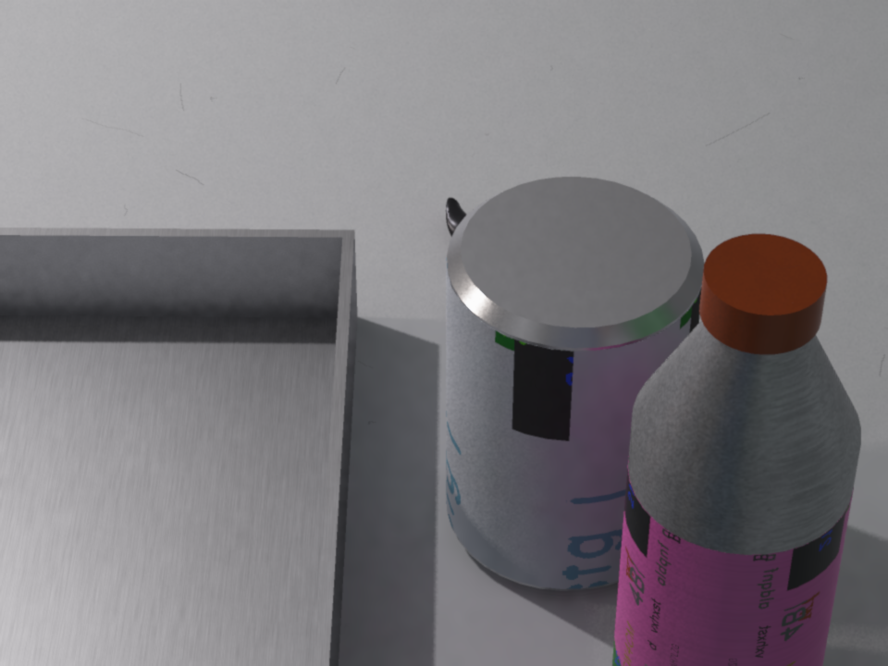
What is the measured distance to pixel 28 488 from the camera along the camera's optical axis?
2.439ft

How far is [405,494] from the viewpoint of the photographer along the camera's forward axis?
746mm

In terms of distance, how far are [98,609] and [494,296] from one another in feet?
0.531

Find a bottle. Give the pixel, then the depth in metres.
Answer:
(739, 474), 0.577 metres

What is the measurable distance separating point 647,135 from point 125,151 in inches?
7.77

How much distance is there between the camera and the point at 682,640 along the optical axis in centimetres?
62.0

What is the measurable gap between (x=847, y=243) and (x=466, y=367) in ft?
0.722

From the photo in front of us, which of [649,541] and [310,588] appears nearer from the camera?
[649,541]

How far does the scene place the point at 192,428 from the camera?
763 millimetres

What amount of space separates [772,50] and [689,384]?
1.215 feet

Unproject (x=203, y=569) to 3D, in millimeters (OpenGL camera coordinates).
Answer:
(-74, -73, -719)

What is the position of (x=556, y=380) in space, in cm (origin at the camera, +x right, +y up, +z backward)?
(3.1, -1.3, -65.1)

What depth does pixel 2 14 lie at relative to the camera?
36.98 inches

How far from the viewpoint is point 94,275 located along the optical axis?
790 millimetres

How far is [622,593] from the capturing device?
0.638 meters

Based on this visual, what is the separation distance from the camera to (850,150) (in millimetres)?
875

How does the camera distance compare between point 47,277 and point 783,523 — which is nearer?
point 783,523

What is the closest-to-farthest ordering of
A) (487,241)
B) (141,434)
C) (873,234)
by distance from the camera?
(487,241) < (141,434) < (873,234)
